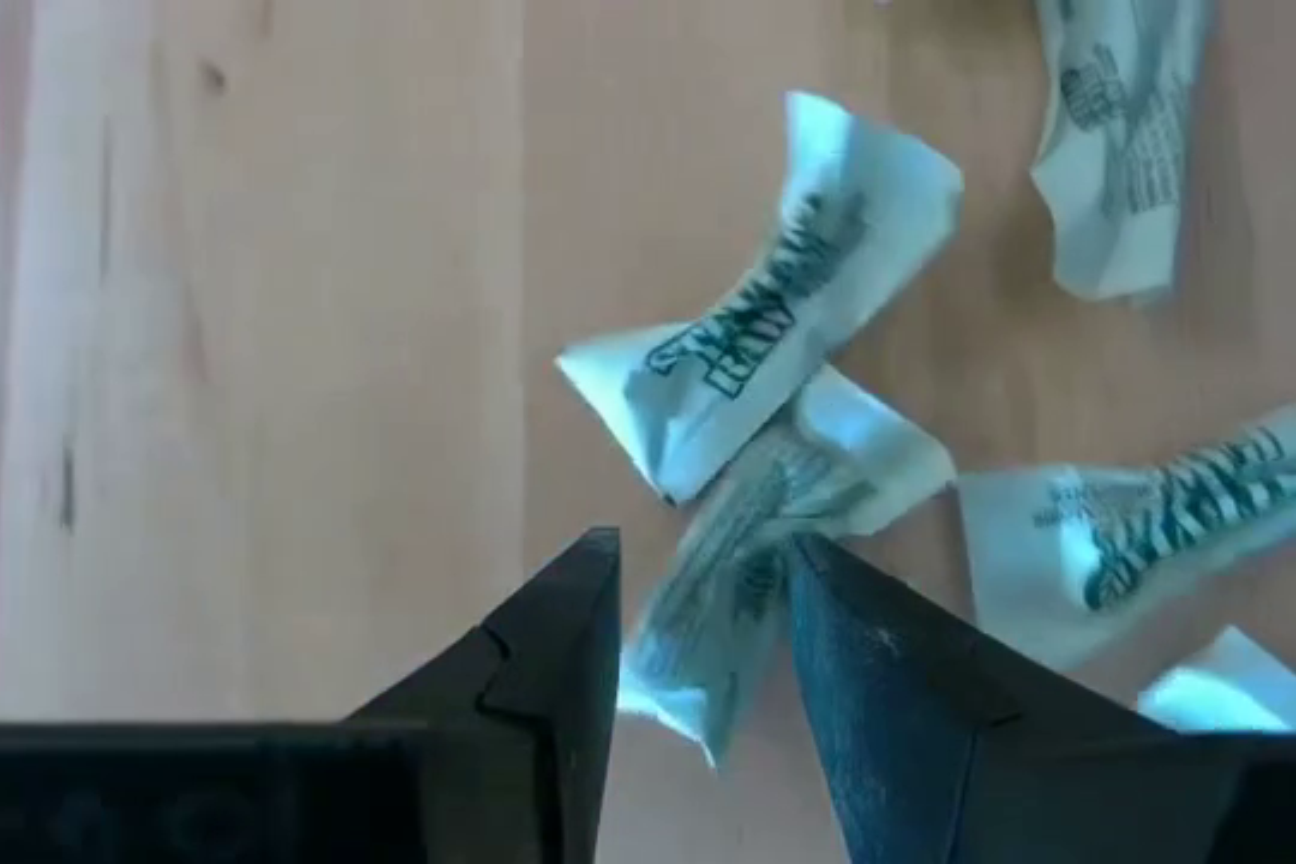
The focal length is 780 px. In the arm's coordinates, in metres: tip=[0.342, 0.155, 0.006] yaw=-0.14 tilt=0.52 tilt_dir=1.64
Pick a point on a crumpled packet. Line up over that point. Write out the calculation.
Crumpled packet: pixel (687, 661)
Where the gripper would land: (716, 575)
Offset right in the image ≈ -0.004 m
Offset up in the image ≈ -0.013 m
Image right, in the arm's axes = (cos(yaw), sin(yaw)) = (cos(-0.14), sin(-0.14)) = (0.990, -0.140)
Image up, in the arm's axes = (-sin(yaw), cos(yaw)) = (0.140, 0.990)
Move = offset right × image right + offset up × image up = -0.004 × (0.990, -0.140) + (-0.013) × (0.140, 0.990) = (-0.006, -0.012) m
Target = tip + move = (0.342, 0.155) + (-0.006, -0.012) = (0.336, 0.143) m
Length of the move = √((-0.006)² + (-0.012)²) = 0.013 m
Lined up before the move (within 0.02 m)? 0.013 < 0.02, so yes
